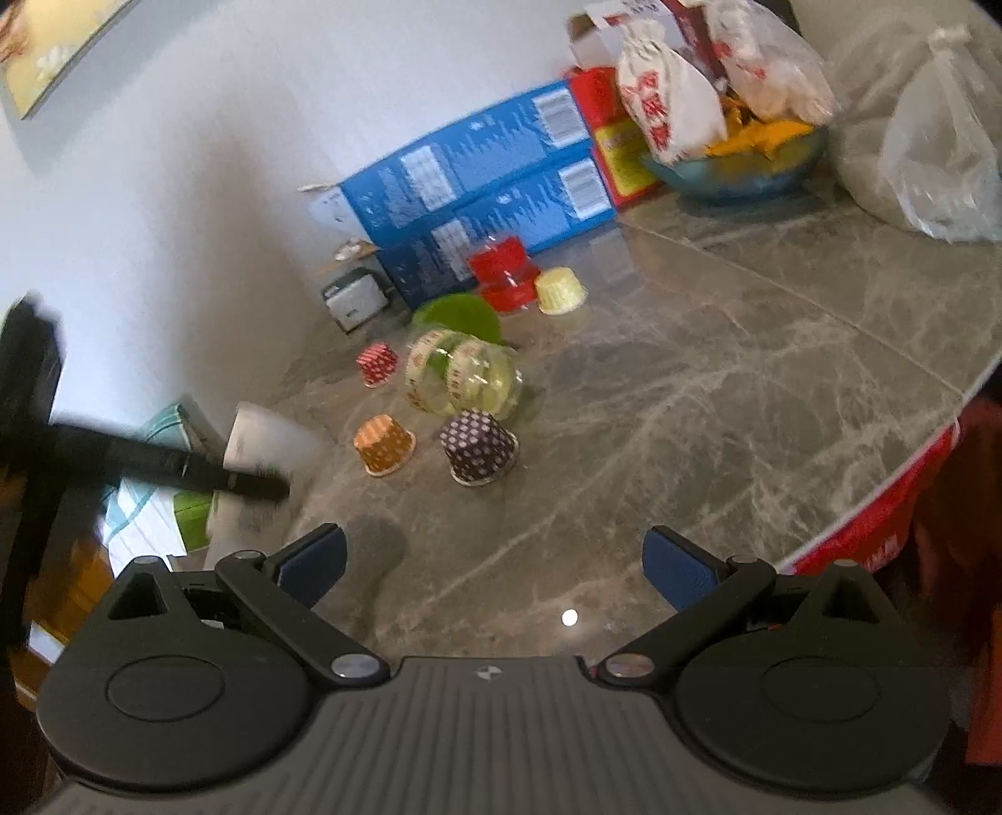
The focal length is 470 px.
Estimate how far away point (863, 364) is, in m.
0.222
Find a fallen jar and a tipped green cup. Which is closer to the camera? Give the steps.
Fallen jar: at (464, 380), depth ≈ 32.6 cm
Tipped green cup: at (461, 317), depth ≈ 40.1 cm
Comparison: 32.6 < 40.1
Closer: fallen jar
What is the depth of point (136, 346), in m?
0.772
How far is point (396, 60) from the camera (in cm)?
62.8
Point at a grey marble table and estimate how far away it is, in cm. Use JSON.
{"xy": [721, 389], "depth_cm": 27.0}
